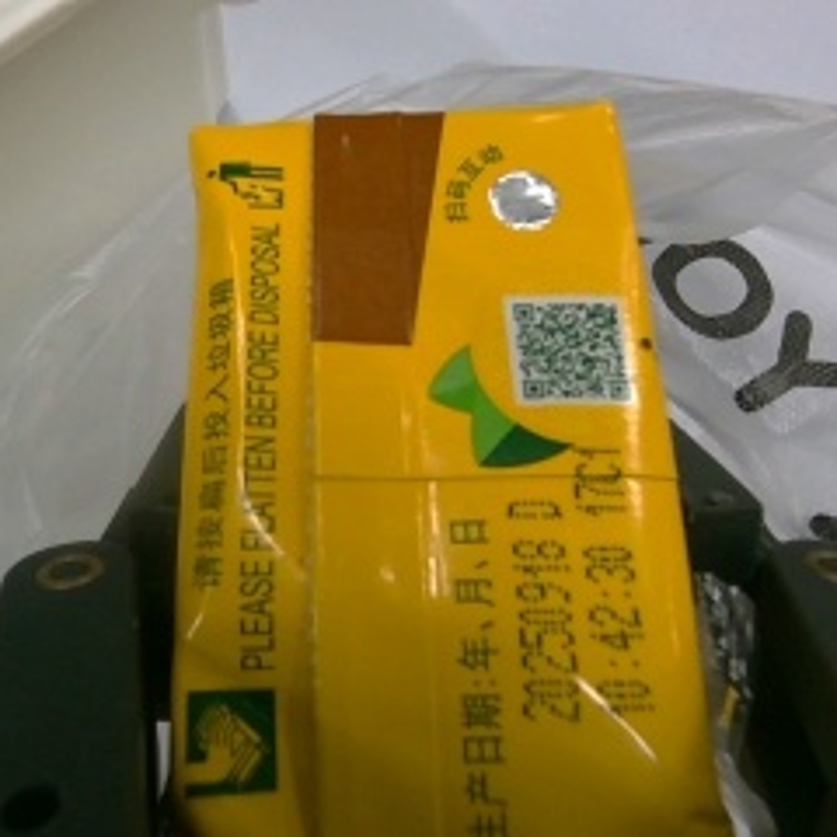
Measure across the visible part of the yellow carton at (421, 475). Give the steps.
Real size ~ 4.7 cm
Endpoints: (184, 482), (672, 468)
Size in the image = sqrt((672 - 184)**2 + (482 - 468)**2) = 488 px
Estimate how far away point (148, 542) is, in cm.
7.8
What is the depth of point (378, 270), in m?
0.078
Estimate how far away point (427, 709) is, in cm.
6.5
